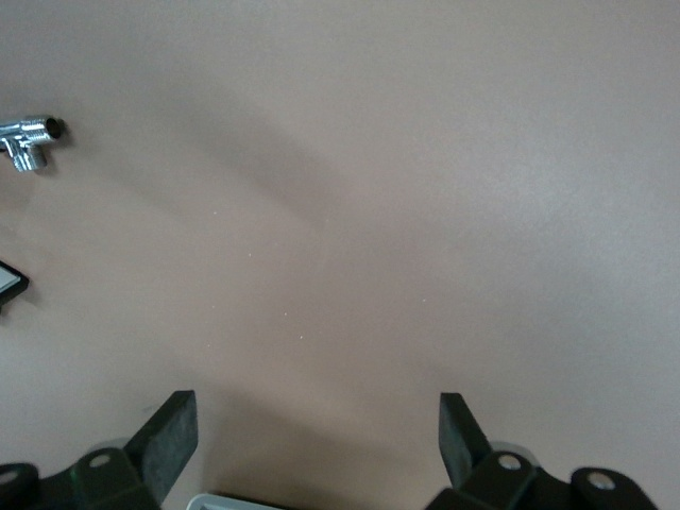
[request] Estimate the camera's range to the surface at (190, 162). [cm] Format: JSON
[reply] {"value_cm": 30.8}
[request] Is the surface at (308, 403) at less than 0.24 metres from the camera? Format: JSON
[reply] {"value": false}
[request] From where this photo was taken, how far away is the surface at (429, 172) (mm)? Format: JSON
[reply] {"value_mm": 301}
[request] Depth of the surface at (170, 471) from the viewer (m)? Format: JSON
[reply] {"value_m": 0.128}
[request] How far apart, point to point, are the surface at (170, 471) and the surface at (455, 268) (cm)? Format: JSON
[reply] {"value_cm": 25.2}
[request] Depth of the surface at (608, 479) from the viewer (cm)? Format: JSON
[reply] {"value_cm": 9.5}
